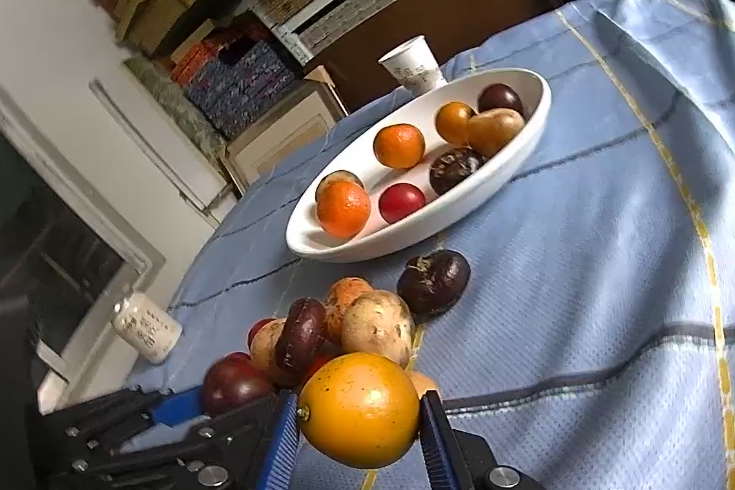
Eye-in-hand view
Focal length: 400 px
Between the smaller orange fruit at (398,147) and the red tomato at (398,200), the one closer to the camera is the red tomato.
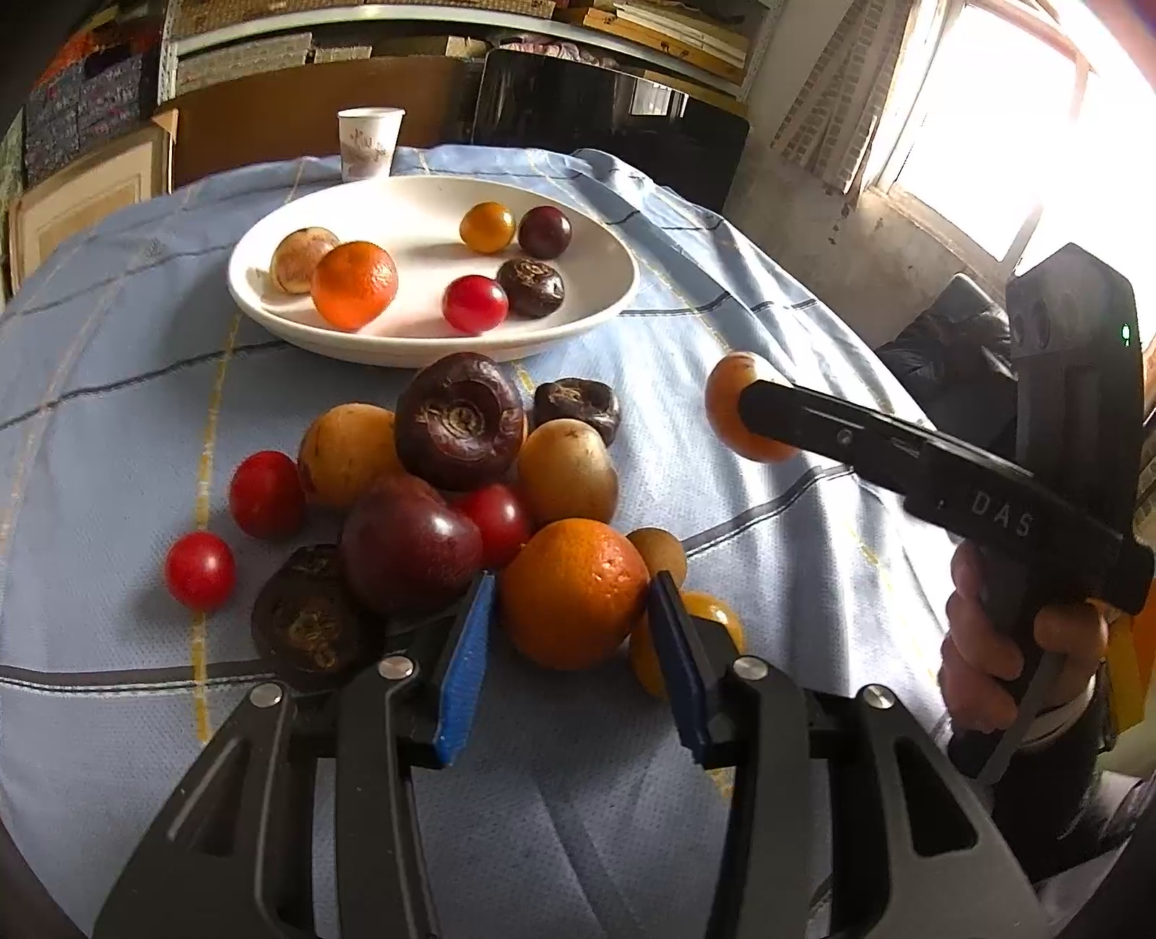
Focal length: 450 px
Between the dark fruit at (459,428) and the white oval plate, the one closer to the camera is the dark fruit.
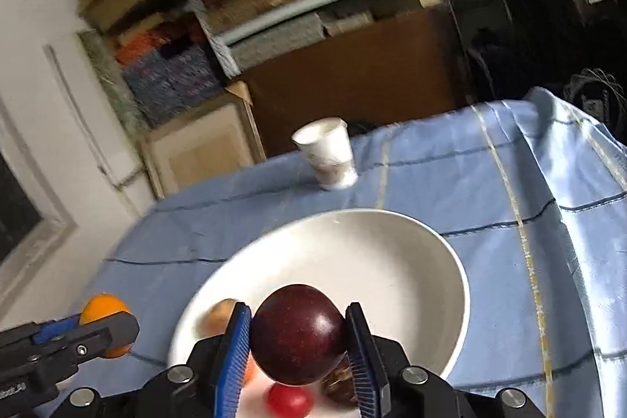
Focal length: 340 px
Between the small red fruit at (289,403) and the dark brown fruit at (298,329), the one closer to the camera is the dark brown fruit.
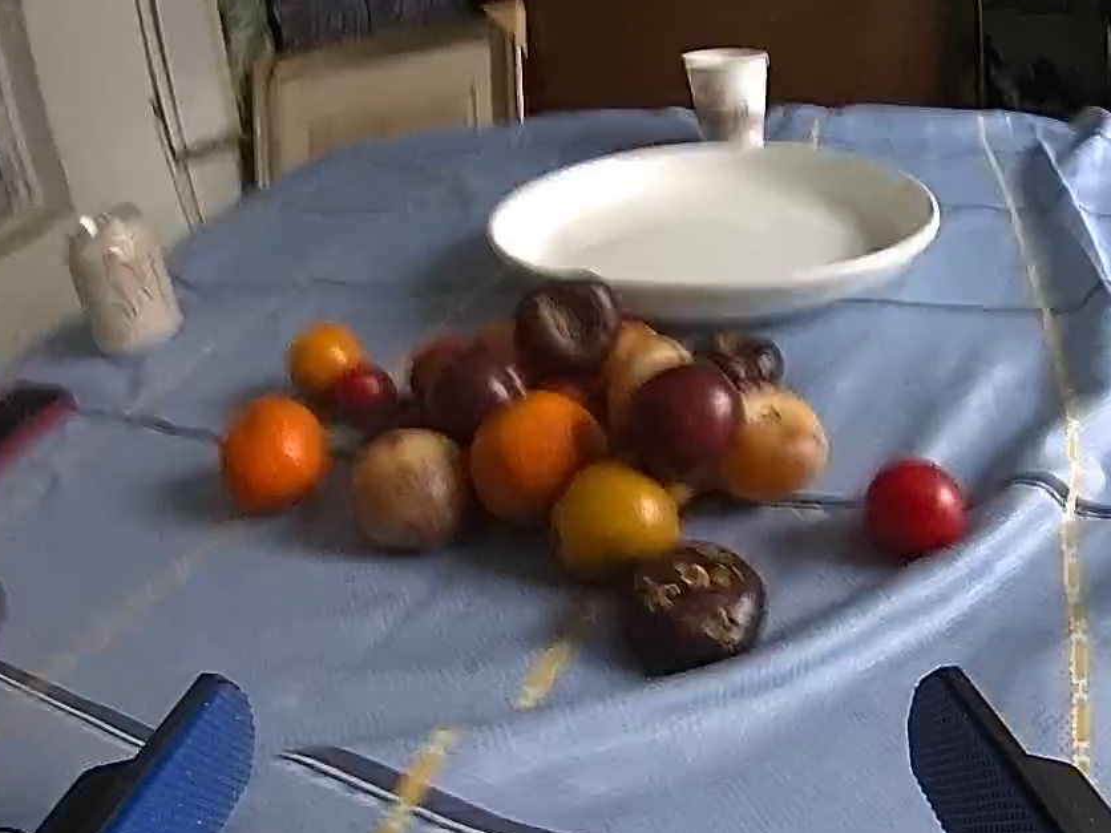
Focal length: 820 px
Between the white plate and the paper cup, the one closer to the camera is the white plate.
